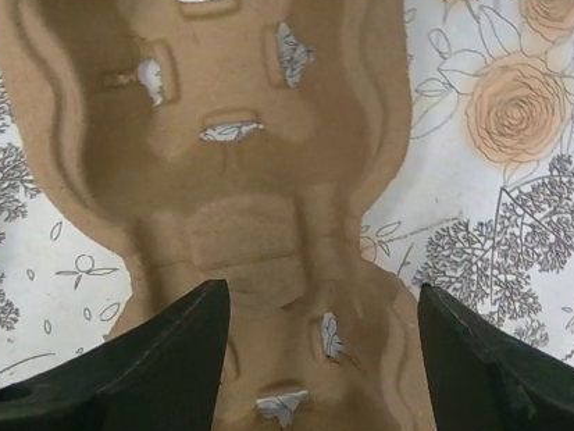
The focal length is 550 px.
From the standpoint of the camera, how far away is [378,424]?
19.4 centimetres

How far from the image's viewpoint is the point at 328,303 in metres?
0.212

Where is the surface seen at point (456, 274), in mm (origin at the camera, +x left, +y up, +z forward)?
(-68, -24, 214)

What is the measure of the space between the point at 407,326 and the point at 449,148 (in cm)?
7.1

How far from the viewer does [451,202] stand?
206 mm

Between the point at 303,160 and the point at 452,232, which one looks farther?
the point at 452,232

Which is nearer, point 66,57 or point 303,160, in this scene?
point 66,57

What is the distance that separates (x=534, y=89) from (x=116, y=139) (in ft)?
0.482

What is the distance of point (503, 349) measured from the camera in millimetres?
92

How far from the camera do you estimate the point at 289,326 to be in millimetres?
215

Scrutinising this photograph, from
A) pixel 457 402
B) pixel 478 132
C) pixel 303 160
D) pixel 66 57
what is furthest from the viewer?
pixel 478 132

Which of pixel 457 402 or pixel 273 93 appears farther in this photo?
pixel 273 93

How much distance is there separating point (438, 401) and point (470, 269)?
0.345 feet

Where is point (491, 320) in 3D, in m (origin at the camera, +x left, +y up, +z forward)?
(-0.086, -0.044, 0.222)

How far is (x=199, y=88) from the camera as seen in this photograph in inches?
7.40

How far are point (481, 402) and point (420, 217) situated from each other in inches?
4.94

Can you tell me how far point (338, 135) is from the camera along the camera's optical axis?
17.0 cm

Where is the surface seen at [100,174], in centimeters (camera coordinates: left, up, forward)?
(5.3, 1.2, 16.0)

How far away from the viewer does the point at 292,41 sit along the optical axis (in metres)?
0.187

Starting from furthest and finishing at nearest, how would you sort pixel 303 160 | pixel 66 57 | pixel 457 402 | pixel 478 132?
pixel 478 132, pixel 303 160, pixel 66 57, pixel 457 402

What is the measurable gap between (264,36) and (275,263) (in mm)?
77

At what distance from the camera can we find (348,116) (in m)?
0.161

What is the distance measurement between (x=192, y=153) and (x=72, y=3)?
5.7 centimetres
